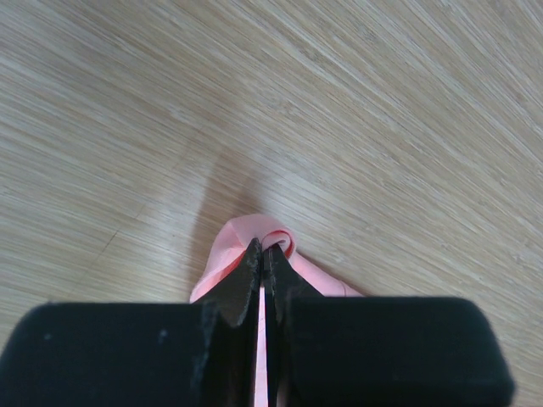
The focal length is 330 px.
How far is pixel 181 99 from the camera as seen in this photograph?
0.610ft

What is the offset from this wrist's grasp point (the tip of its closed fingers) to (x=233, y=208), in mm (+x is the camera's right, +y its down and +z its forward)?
(-22, -16, 71)

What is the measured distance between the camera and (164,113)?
0.19m

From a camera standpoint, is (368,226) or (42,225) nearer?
(42,225)

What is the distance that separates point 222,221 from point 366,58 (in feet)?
0.45

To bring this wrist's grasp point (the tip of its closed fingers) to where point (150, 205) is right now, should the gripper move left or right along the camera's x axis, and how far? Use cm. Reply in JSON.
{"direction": "left", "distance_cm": 7.2}

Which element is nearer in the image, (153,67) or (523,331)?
(153,67)

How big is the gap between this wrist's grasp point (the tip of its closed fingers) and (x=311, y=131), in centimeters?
9.5

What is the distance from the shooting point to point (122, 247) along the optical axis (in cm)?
21.3

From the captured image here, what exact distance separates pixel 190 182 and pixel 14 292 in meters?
0.13

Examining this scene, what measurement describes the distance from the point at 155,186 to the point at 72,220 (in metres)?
0.05

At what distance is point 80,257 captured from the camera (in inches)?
8.22

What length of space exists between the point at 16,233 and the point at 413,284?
11.65 inches

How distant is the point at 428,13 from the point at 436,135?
0.08m

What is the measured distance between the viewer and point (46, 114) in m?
0.17

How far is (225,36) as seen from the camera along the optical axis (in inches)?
7.02

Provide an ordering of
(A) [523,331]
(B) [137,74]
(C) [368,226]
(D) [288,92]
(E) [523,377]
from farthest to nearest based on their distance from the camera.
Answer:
1. (E) [523,377]
2. (A) [523,331]
3. (C) [368,226]
4. (D) [288,92]
5. (B) [137,74]

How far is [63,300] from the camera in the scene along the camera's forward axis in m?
0.22

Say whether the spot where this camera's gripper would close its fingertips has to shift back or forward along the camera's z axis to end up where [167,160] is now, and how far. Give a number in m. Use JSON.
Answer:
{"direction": "forward", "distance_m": 0.048}

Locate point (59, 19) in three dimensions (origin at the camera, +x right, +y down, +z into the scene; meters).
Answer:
(-0.102, -0.089, 0.159)

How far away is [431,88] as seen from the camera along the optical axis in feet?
0.72

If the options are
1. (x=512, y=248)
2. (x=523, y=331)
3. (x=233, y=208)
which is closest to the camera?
(x=233, y=208)

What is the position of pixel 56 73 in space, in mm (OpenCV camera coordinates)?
(-109, -67, 167)

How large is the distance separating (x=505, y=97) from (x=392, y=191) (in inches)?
4.08

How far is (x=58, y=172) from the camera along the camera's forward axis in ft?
0.61

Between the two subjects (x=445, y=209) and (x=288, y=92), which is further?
(x=445, y=209)

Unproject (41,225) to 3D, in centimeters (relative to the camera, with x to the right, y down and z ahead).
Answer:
(-13.7, 1.2, 19.5)
